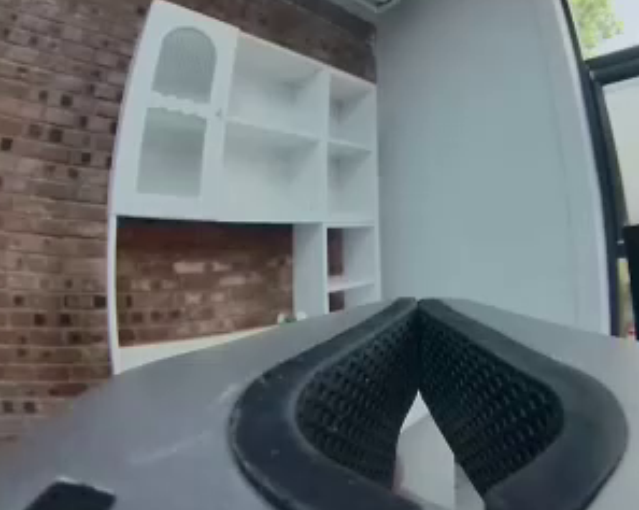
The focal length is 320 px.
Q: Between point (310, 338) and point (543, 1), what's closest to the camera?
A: point (310, 338)
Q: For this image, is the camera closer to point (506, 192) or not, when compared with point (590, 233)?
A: no
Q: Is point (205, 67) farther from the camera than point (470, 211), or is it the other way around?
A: point (470, 211)
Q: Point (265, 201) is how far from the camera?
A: 49.8 inches
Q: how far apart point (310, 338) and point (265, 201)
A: 47.5 inches
